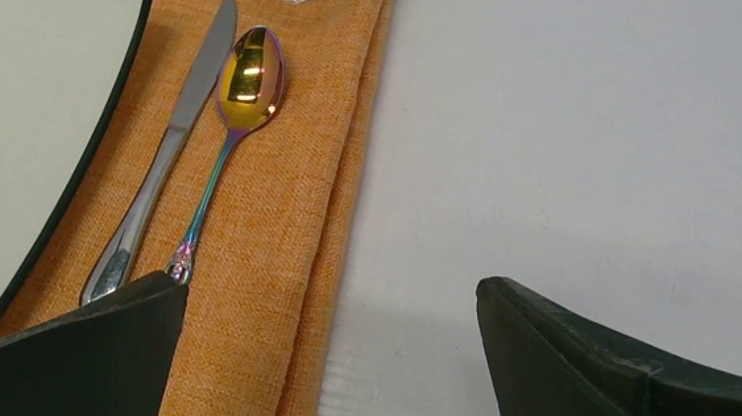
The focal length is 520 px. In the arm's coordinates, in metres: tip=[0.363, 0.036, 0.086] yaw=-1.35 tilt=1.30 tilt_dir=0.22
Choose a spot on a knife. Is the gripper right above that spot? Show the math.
Knife: pixel (175, 136)
Where the gripper would land: (331, 341)
Error right in the picture ≈ -0.077 m
Error up in the picture ≈ 0.099 m
Picture right, in the arm's axes = (cos(yaw), sin(yaw)) = (cos(-1.35), sin(-1.35)) = (0.219, -0.976)
Picture up, in the arm's axes = (-sin(yaw), cos(yaw)) = (0.976, 0.219)
Move = error right × picture right + error up × picture up = -0.077 × (0.219, -0.976) + 0.099 × (0.976, 0.219) = (0.080, 0.097) m
New position = tip + move = (0.363, 0.036) + (0.080, 0.097) = (0.443, 0.133) m
Distance to move = √(0.080² + 0.097²) = 0.126 m
Lined up (within 0.02 m)? 0.126 ≥ 0.02, so no
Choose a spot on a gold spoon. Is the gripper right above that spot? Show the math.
Gold spoon: pixel (248, 77)
Where the gripper would land: (331, 341)
Error right in the picture ≈ -0.040 m
Error up in the picture ≈ 0.122 m
Picture right, in the arm's axes = (cos(yaw), sin(yaw)) = (cos(-1.35), sin(-1.35)) = (0.219, -0.976)
Picture up, in the arm's axes = (-sin(yaw), cos(yaw)) = (0.976, 0.219)
Move = error right × picture right + error up × picture up = -0.040 × (0.219, -0.976) + 0.122 × (0.976, 0.219) = (0.110, 0.066) m
New position = tip + move = (0.363, 0.036) + (0.110, 0.066) = (0.473, 0.102) m
Distance to move = √(0.110² + 0.066²) = 0.128 m
Lined up (within 0.02 m)? 0.128 ≥ 0.02, so no
